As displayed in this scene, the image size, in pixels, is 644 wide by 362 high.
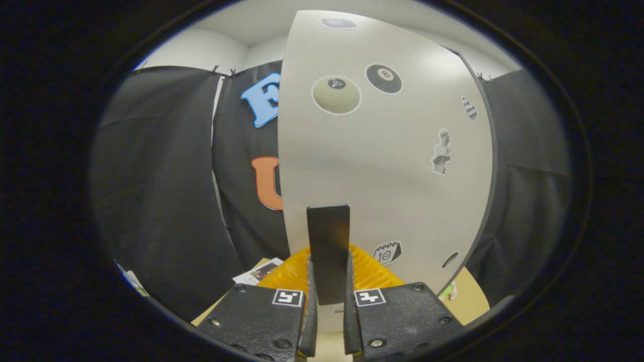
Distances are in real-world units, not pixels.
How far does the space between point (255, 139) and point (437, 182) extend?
0.804 metres

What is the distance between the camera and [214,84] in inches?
25.96

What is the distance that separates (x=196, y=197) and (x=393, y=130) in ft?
3.068

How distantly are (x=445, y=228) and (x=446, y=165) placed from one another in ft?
0.347

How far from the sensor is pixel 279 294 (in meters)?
0.065

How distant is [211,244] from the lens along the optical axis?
0.715 metres

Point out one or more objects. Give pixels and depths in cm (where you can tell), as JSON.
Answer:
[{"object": "printed card", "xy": [259, 271]}, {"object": "dark flat handle", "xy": [328, 246], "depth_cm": 11.5}, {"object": "tan tabletop", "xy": [470, 299]}, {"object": "shoe cabinet door", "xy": [387, 166], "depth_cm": 15.5}]

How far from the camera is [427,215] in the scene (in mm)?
179

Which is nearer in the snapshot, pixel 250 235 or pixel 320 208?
pixel 320 208

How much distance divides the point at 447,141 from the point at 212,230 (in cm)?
105.4

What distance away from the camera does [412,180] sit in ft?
0.540

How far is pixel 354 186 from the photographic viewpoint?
151 millimetres

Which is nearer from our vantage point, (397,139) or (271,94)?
(397,139)

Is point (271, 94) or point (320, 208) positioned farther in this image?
point (271, 94)

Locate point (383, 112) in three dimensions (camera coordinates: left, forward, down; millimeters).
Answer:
(-57, 144, -87)

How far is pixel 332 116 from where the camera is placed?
13.6 cm

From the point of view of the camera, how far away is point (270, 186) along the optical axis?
2.483ft

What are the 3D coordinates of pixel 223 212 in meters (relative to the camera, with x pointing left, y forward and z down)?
(0.618, 0.840, 0.174)
